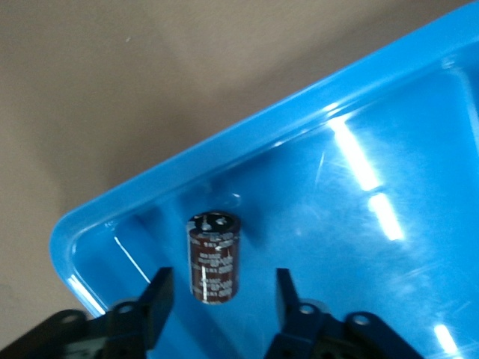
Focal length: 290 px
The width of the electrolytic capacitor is 25 mm.
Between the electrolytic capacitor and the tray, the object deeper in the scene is the electrolytic capacitor.
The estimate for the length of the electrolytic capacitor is 48 mm.
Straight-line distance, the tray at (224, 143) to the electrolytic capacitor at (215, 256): 56 mm.
